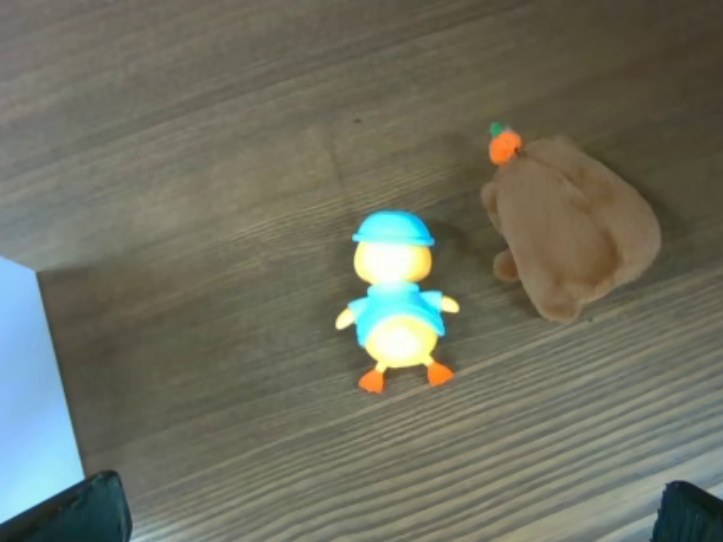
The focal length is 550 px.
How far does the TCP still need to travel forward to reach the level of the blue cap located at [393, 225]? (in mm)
266 mm

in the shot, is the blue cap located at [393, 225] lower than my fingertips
No

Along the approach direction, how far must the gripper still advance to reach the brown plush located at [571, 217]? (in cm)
23.0 cm

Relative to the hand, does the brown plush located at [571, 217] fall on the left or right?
Right

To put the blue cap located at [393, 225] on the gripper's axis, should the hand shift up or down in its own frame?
Down

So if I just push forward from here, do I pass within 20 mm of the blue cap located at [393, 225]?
No

